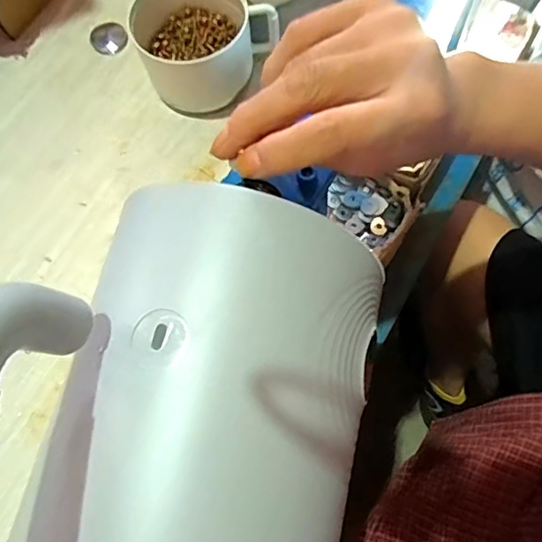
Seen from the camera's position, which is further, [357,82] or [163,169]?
[163,169]

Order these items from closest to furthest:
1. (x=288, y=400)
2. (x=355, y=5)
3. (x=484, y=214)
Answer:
1. (x=288, y=400)
2. (x=355, y=5)
3. (x=484, y=214)

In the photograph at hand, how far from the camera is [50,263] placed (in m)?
0.502

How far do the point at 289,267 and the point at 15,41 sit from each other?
52.7cm

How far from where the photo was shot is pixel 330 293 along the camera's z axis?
9.64 inches

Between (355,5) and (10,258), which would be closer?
(355,5)

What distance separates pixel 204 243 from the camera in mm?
233

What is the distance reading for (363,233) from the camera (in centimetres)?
45.3

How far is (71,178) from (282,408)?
404 mm

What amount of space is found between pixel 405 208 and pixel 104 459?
31.9 centimetres

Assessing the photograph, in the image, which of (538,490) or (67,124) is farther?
(67,124)

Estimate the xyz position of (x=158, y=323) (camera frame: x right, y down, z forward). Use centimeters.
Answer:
(-4.7, 2.2, 22.1)

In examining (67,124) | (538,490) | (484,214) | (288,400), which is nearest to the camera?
(288,400)

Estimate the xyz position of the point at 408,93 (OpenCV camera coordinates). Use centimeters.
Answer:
(5.7, -7.3, 21.7)

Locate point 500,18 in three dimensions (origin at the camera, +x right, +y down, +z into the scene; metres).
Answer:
(0.246, -0.270, 0.566)

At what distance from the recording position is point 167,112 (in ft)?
1.812

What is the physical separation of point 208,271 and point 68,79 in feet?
1.438

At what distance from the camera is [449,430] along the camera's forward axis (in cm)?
65.8

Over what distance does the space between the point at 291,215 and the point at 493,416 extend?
47.9 cm

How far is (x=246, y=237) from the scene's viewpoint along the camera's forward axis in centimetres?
23.5

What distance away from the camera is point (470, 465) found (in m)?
0.499

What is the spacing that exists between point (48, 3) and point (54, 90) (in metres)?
0.120

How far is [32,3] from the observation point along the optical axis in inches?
23.65
